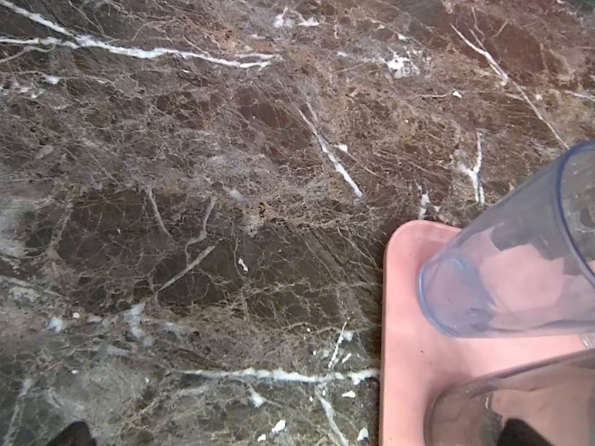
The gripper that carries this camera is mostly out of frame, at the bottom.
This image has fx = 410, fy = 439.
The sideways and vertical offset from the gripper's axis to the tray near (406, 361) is 8.1 cm right and 12.6 cm down.
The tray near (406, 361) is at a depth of 28.1 cm.
